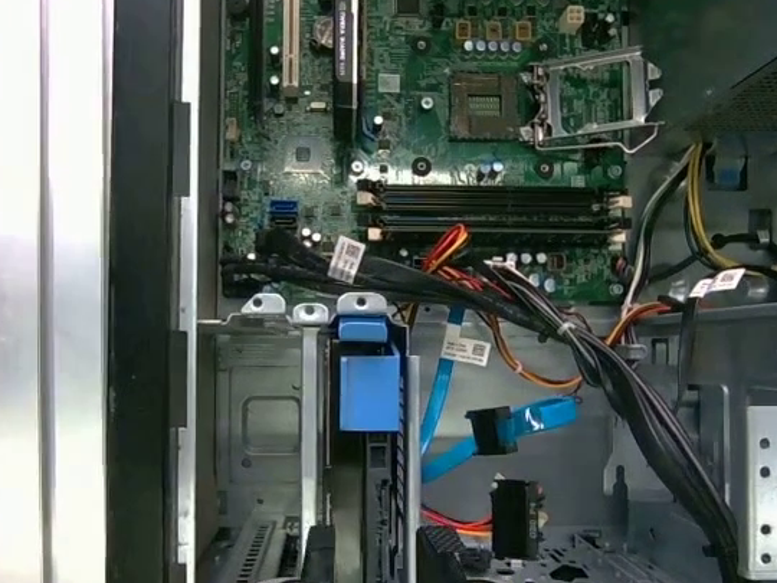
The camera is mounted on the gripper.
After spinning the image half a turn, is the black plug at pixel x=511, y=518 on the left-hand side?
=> yes
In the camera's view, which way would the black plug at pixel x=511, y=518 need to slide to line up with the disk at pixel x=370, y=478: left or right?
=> left
